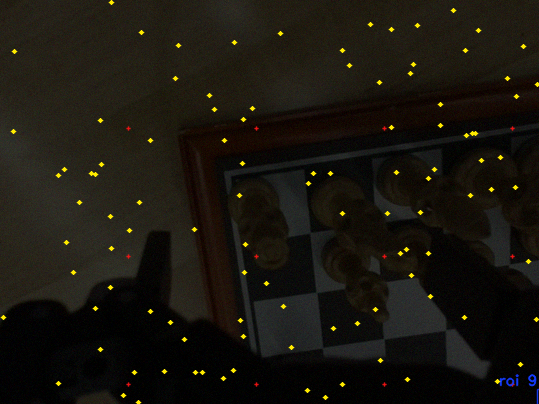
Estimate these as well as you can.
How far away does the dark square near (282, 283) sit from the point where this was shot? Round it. Roughly 30 cm.
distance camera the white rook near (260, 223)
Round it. That's 22 cm.
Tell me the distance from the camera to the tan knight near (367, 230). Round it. 22 cm from the camera.
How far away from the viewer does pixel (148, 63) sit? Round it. About 27 cm from the camera.
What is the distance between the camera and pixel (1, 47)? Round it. Depth: 26 cm.
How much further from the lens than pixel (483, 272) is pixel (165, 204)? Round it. Pixel (165, 204) is farther by 16 cm.
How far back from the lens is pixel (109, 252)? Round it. It's about 30 cm away.
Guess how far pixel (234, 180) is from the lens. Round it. Roughly 27 cm.
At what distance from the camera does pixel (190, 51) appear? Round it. Close to 27 cm.
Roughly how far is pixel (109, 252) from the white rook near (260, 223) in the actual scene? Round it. Roughly 13 cm.
